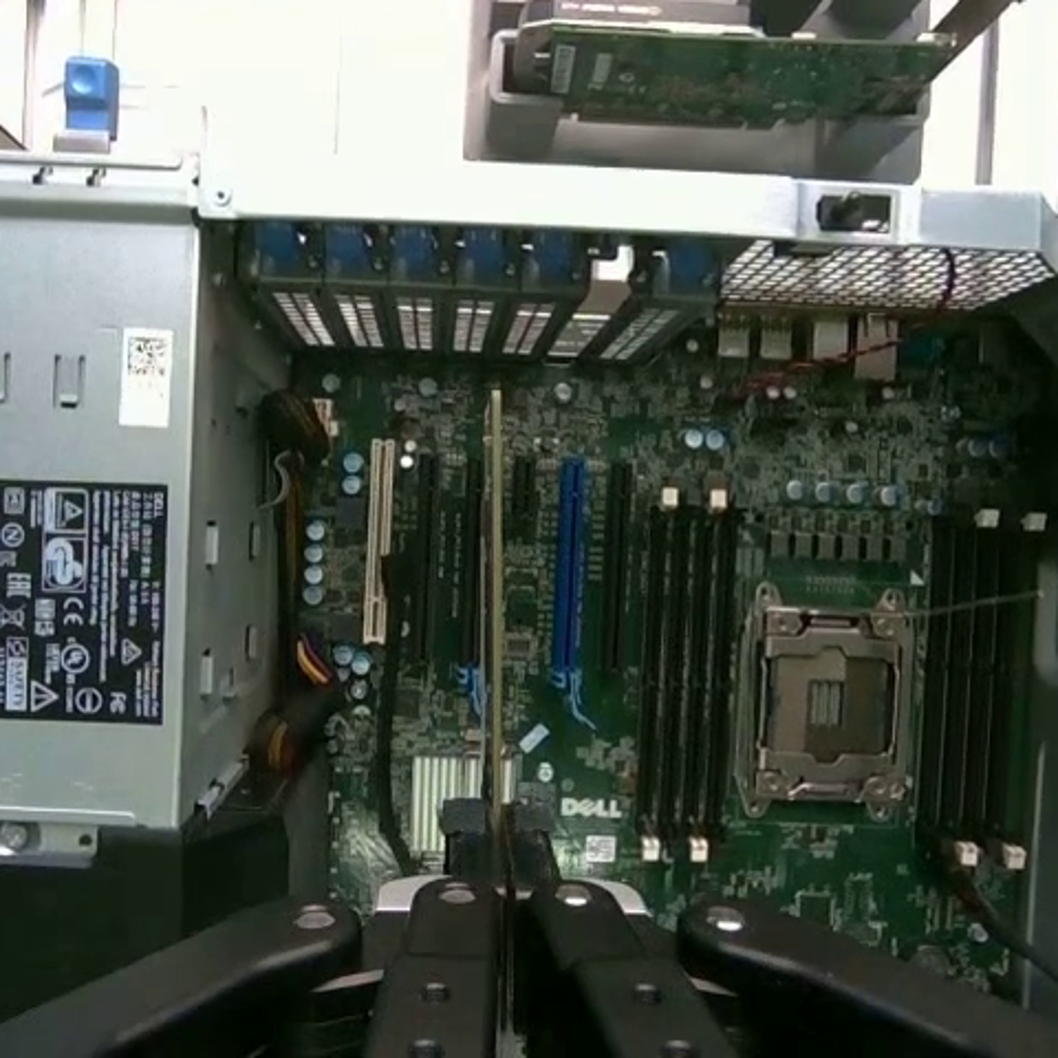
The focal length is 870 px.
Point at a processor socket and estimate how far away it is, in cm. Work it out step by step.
Location: (825, 732)
Opposite edges: (820, 800), (830, 611)
Apparent span = √((830 - 820)² + (800 - 611)²) = 189 px
Actual span ≈ 8.2 cm
Distance = focal length × actual span / apparent span = 870 × 8.2 / 189 = 37.7 cm
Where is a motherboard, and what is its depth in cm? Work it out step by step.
Location: (776, 527)
Opposite edges: (299, 616), (1027, 659)
Apparent span = √((1027 - 299)² + (659 - 616)²) = 729 px
Actual span ≈ 32.0 cm
Distance = focal length × actual span / apparent span = 870 × 32.0 / 729 = 38.2 cm
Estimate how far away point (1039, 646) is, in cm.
37.7
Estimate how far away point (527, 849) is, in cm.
12.7
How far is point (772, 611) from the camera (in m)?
0.37
